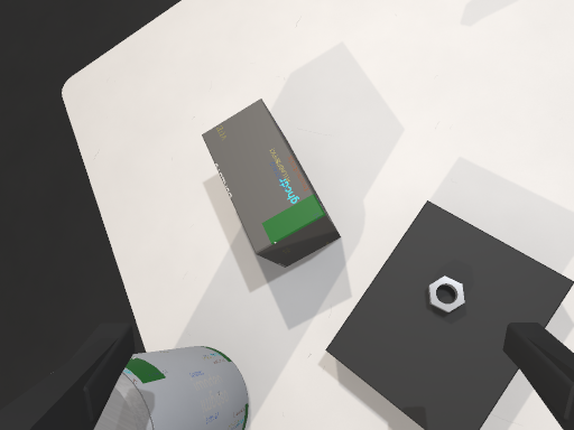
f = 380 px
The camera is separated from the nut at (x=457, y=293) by 19.5 centimeters.
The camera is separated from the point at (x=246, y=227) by 21.5 centimeters.
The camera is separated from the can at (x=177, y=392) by 18.1 centimeters.
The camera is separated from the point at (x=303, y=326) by 25.2 centimeters.
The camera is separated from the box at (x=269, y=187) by 21.7 centimeters.
